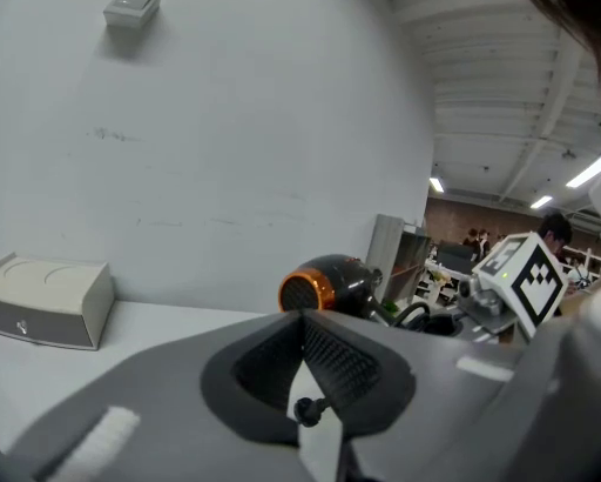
Question: Distance of the spot at <256, 95> from the lens?
A. 32 centimeters
B. 46 centimeters
Answer: A

Question: Looking at this photo, would you say the spot at <149, 186> is nearer to the camera than the spot at <270, 301>?
A. No
B. Yes
Answer: B

Question: The spot at <161, 225> is how far from the camera?
A. 56 centimeters
B. 29 centimeters
Answer: B

Question: I'm trying to tell which is farther from the camera, the spot at <184, 84> or the spot at <392, 132>.
A. the spot at <392, 132>
B. the spot at <184, 84>
Answer: A

Question: I need to know if the spot at <315, 86> is closer than 16 centimeters to the camera.
A. Yes
B. No
Answer: B

Question: How far does the spot at <315, 86> sit from the spot at <149, 186>?
A. 25 centimeters
B. 49 centimeters
C. 97 centimeters
D. 13 centimeters
Answer: B

Question: What's the distance between the spot at <392, 132> and the spot at <256, 95>?
A. 102 centimeters
B. 72 centimeters
Answer: B

Question: Now find how far the spot at <270, 301> is from the spot at <161, 225>.
A. 26 centimeters
B. 36 centimeters
Answer: B

